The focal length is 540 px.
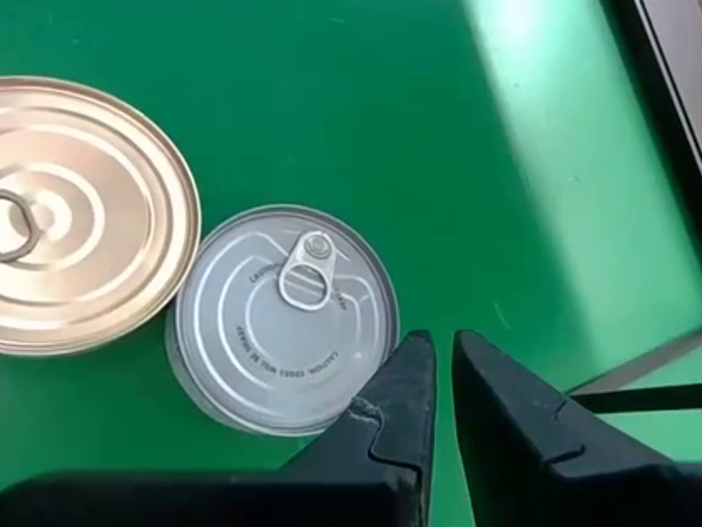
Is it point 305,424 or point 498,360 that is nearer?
point 498,360

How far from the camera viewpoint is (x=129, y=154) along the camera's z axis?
182 millimetres

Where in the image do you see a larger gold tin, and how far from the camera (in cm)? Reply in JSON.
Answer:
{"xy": [30, 211], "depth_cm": 16.6}

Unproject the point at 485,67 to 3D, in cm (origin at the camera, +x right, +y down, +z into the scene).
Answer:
(8.5, -12.3, 33.5)

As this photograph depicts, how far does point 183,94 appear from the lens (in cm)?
24.2

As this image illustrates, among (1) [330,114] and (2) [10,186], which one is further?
(1) [330,114]

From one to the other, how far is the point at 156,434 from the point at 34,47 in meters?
0.155

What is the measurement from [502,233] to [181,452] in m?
0.198

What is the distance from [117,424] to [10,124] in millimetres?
103

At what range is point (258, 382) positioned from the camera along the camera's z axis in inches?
7.50

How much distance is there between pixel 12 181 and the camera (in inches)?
6.55

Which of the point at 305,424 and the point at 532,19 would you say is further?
the point at 532,19

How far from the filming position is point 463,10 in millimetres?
340

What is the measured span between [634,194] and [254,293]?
0.298 m

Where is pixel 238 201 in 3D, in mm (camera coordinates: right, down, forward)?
(-48, -26, 239)

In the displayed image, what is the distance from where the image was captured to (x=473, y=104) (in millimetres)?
320

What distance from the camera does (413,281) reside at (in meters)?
0.268

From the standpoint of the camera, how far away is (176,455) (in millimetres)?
202

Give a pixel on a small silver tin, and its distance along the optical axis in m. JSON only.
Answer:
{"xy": [284, 318], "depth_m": 0.201}
